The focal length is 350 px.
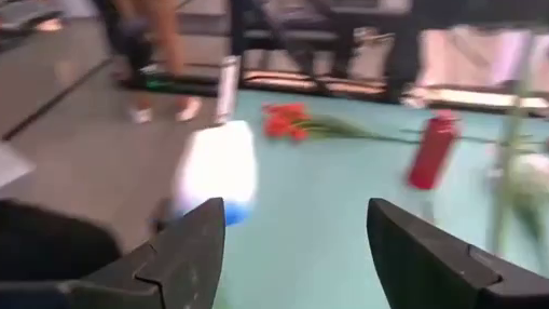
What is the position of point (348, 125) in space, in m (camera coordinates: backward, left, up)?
(-0.723, -0.153, 0.059)

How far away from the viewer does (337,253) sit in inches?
18.76

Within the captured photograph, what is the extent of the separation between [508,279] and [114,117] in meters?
2.614

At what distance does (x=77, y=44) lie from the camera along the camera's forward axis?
3442mm

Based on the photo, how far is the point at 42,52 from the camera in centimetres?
324.0

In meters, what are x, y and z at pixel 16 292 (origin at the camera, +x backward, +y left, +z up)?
(-0.034, 0.026, -0.014)

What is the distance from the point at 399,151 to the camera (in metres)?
0.685

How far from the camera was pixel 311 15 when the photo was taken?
1137 millimetres

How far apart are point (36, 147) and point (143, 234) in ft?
3.473

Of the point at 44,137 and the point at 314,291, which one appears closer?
the point at 314,291

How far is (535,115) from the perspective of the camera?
2.654ft

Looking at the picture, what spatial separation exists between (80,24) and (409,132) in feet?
14.222

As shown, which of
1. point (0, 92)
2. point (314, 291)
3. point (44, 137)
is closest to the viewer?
point (314, 291)

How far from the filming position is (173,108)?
8.275 ft

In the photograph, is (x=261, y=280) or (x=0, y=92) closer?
(x=261, y=280)

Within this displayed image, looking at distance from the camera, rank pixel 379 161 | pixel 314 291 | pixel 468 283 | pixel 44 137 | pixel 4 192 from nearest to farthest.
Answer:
pixel 468 283, pixel 314 291, pixel 379 161, pixel 4 192, pixel 44 137

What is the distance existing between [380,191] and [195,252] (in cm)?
55.0

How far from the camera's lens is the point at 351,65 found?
1113 mm

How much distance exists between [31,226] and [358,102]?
30.84 inches

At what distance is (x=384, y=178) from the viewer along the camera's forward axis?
2.015 ft

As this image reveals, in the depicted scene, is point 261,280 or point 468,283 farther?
point 261,280

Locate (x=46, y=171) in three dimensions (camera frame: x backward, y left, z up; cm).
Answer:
(-189.0, 126.4, -9.3)

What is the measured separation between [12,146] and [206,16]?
199.0cm
